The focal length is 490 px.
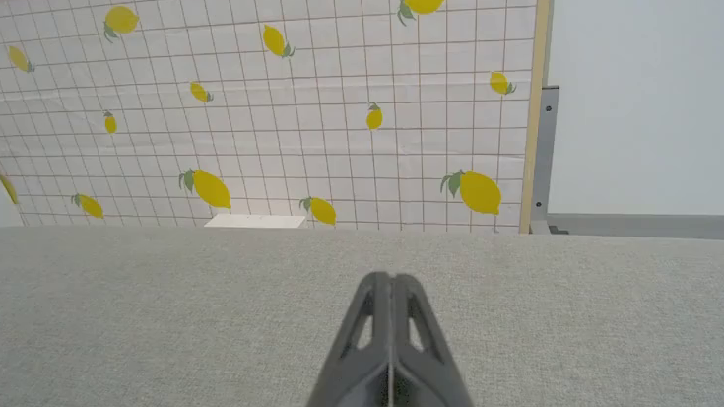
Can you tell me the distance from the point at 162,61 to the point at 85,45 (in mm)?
176

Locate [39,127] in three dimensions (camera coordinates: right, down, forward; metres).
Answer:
(-0.745, -0.175, 1.140)

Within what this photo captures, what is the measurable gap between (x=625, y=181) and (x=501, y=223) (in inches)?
12.97

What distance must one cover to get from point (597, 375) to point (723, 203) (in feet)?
3.300

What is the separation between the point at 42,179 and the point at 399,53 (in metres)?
0.936

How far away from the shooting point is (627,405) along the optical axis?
0.823 ft

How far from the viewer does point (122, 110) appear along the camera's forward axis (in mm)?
1072

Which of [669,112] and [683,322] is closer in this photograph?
[683,322]

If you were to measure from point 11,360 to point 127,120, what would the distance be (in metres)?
0.837

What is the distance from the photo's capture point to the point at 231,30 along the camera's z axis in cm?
94.5

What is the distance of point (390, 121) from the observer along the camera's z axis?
944 mm

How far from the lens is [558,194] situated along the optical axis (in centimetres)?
110.9

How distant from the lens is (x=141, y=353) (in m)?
0.329

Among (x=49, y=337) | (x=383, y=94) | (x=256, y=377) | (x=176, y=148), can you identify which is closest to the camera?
(x=256, y=377)

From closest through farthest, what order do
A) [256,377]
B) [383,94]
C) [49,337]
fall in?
[256,377]
[49,337]
[383,94]

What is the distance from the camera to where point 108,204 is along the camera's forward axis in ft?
3.904

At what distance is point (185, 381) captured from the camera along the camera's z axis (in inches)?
11.73

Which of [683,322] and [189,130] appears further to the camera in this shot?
[189,130]

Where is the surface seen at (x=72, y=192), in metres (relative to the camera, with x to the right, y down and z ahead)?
(-0.710, -0.025, 1.200)

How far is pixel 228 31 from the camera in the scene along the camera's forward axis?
3.106 ft

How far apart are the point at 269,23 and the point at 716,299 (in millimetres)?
829

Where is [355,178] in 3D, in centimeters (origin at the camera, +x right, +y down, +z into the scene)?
(-1.2, -4.9, 101.0)

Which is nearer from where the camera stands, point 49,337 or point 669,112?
point 49,337
